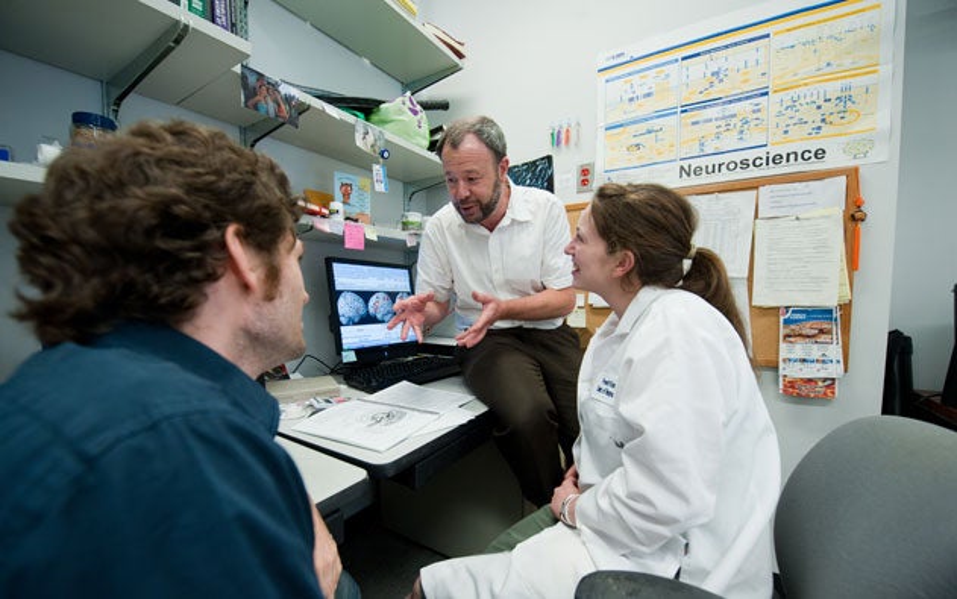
* **width across the man sitting on desk near <504, 302> (m):** 0.55
* **width (the brochure on wall near <810, 352>) (m):** 0.19
* **the brochure on wall near <810, 352> distance from the man sitting on desk near <504, 302> (m):** 0.91
